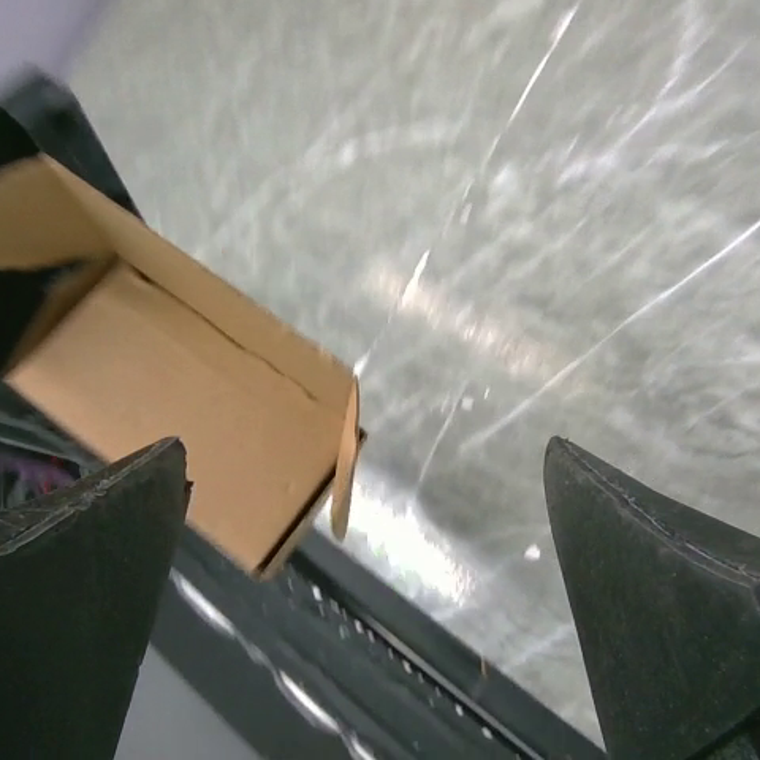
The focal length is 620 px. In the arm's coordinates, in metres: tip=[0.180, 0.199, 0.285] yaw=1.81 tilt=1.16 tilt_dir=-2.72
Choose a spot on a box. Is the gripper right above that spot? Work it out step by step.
Box: at (143, 349)
Going straight down, the gripper lands at: (550, 506)
Offset right in the image: about -0.093 m
Offset up in the image: about 0.043 m
Image right, in the arm's axes = (cos(yaw), sin(yaw)) = (cos(1.81), sin(1.81)) = (-0.237, 0.972)
Image up, in the arm's axes = (-sin(yaw), cos(yaw)) = (-0.972, -0.237)
Move = offset right * image right + offset up * image up = -0.093 * (-0.237, 0.972) + 0.043 * (-0.972, -0.237) = (-0.020, -0.101) m
Goal = tip + move = (0.180, 0.199) + (-0.020, -0.101) = (0.160, 0.098) m
Distance to move = sqrt((-0.020)^2 + (-0.101)^2) = 0.103 m
Lined up (within 0.02 m)? 0.103 >= 0.02, so no
